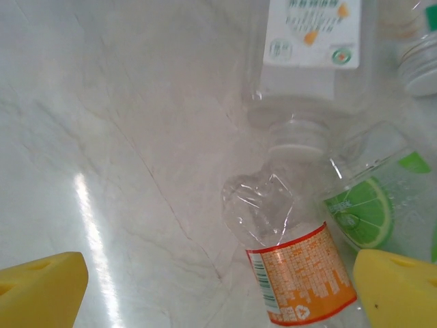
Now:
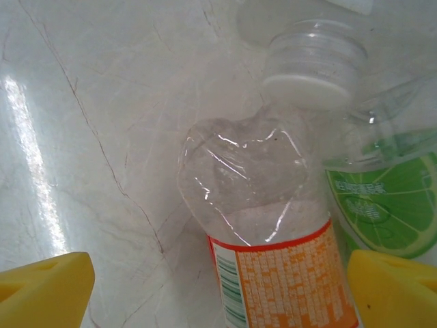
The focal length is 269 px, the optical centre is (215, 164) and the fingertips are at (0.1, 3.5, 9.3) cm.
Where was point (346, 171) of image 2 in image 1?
[329, 197]
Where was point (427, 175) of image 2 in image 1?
[373, 190]
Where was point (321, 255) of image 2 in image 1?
[313, 250]
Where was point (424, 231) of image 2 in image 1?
[382, 226]
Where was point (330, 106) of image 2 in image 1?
[311, 159]
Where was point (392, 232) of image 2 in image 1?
[364, 231]
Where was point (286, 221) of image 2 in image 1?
[287, 229]
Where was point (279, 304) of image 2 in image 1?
[291, 283]
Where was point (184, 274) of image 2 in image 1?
[237, 294]
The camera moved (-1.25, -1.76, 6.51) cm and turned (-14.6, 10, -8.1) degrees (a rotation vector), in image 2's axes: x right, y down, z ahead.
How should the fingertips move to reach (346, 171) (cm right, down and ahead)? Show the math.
In image 1: (329, 197)
Lens distortion: small
Without the rotation = (329, 197) rotated by (14.6, -10, 8.1) degrees = (276, 140)
Parallax in x = 276 − 346 = -70 px
Pixels from centre = 276 − 215 = 61 px
Depth = (focal length × move right − pixels from centre × move ahead) / parallax = (269 × (-1.25) − 61 × 6.51) / (-70) = (-336.25 − 397.11) / (-70) = -733.36 / (-70) = 10.5 cm
Right of the camera = (x − centre x) × depth / focal length = (346 − 215) × 10.5 / 269 = 5.1 cm
Down from the camera = (y − centre y) × depth / focal length = (171 − 164) × 10.5 / 269 = 0.3 cm
Offset = (right, down, depth) − fingertips = (5.1, 0.3, 10.5) − (0.1, 3.5, 9.3) = (5.0, -3.2, 1.2) cm
Is that point where the fingertips would close? no
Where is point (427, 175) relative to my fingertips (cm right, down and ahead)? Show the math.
In image 1: (373, 190)
Lens distortion: small
Without the rotation = (373, 190) rotated by (14.6, -10, 8.1) degrees = (315, 139)
Parallax in x = 315 − 427 = -112 px
Pixels from centre = 315 − 215 = 100 px
Depth = (focal length × move right − pixels from centre × move ahead) / parallax = (269 × (-1.25) − 100 × 6.51) / (-112) = (-336.25 − 651) / (-112) = -987.25 / (-112) = 8.8 cm
Right of the camera = (x − centre x) × depth / focal length = (427 − 215) × 8.8 / 269 = 6.9 cm
Down from the camera = (y − centre y) × depth / focal length = (175 − 164) × 8.8 / 269 = 0.4 cm
Offset = (right, down, depth) − fingertips = (6.9, 0.4, 8.8) − (0.1, 3.5, 9.3) = (6.8, -3.1, -0.5) cm
Is that point where the fingertips would close? no
